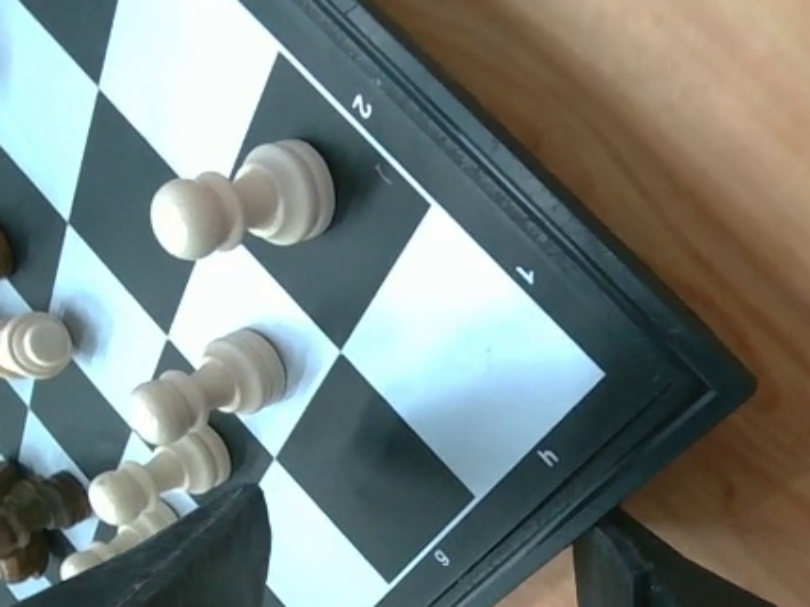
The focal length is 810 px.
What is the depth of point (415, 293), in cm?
13.2
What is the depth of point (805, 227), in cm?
11.3
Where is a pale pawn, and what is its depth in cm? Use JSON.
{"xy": [272, 202], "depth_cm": 12.6}
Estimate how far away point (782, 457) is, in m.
0.13
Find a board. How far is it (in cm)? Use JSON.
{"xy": [509, 376], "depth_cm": 12.9}
